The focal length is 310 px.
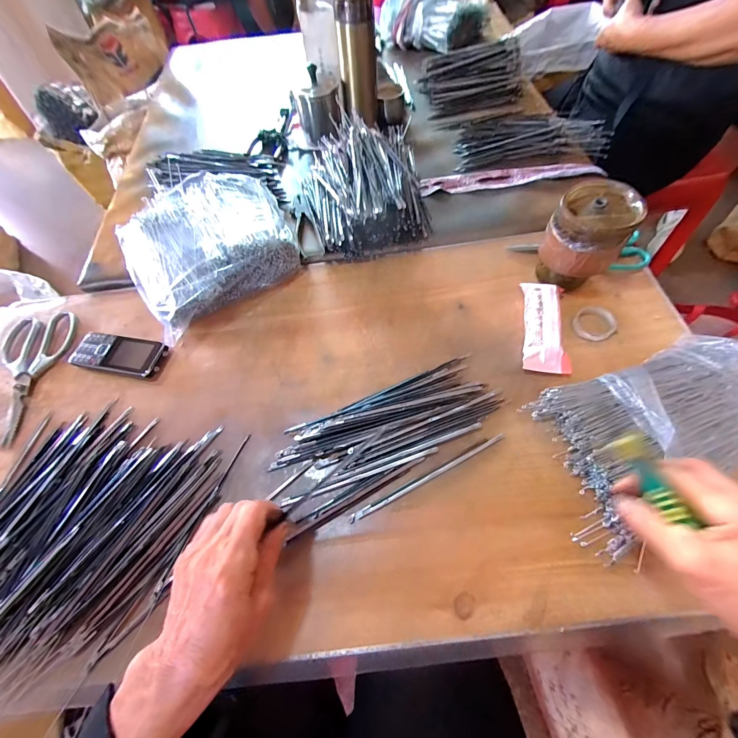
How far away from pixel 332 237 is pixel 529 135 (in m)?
0.41

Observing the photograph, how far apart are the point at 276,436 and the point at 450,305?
0.29 m

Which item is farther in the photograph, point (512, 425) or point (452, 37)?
point (452, 37)

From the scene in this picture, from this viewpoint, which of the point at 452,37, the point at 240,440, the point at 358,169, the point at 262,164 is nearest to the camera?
the point at 240,440

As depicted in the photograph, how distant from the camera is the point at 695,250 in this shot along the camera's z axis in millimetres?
1267

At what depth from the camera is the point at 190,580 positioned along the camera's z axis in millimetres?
225

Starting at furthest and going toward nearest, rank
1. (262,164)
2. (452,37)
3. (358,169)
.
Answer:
1. (452,37)
2. (262,164)
3. (358,169)

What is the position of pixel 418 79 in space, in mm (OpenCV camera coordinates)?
(109, -638, 695)

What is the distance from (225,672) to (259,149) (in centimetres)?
77.1

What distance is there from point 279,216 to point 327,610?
502mm

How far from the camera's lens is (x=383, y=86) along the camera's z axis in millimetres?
648

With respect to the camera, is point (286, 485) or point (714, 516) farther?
point (286, 485)

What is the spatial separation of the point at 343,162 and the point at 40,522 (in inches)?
23.15

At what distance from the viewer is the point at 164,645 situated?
219 millimetres

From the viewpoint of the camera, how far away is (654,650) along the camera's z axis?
16.52 inches

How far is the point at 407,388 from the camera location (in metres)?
0.37

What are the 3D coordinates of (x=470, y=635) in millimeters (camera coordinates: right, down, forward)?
(88, 231, 273)

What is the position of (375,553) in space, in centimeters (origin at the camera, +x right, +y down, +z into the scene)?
(0.6, 18.1, 30.9)

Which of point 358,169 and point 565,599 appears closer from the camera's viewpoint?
point 565,599

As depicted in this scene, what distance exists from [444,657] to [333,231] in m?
0.50

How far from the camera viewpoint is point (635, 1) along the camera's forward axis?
539mm

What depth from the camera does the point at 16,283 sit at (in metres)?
0.54

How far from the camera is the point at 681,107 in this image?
600 mm
